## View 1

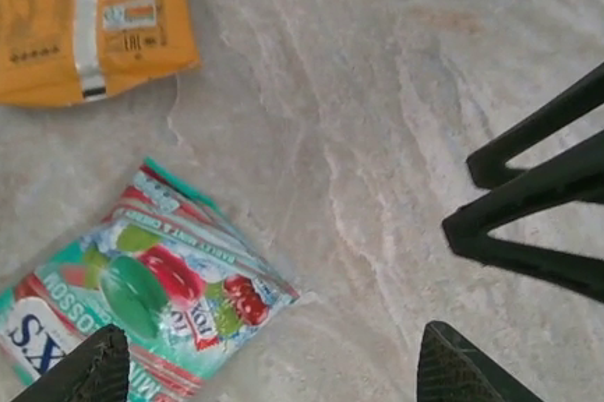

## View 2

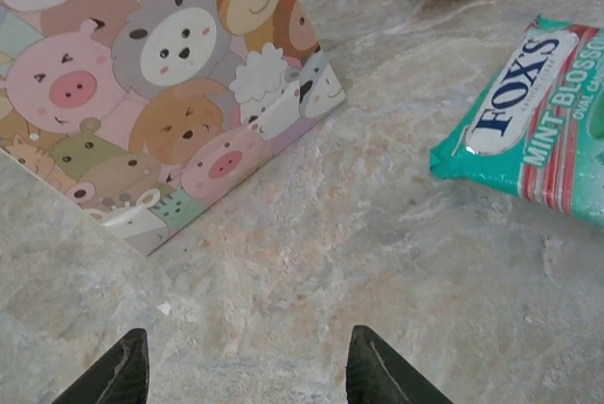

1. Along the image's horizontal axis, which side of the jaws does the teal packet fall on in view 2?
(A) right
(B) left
A
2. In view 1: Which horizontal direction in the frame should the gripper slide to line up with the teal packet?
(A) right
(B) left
B
